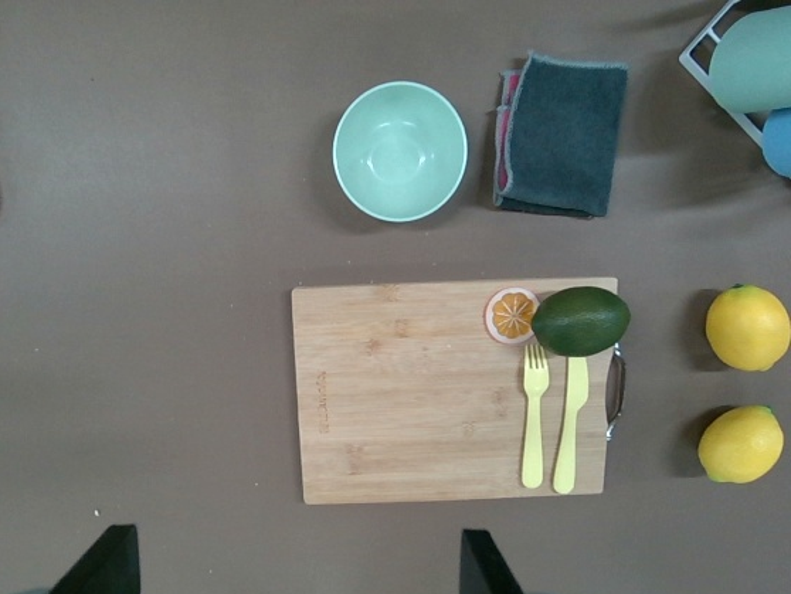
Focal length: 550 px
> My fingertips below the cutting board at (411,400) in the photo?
Yes.
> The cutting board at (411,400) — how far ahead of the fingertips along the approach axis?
Roughly 16.1 in.
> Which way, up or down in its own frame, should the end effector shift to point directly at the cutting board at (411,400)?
Down.
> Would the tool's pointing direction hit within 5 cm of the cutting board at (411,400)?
No.
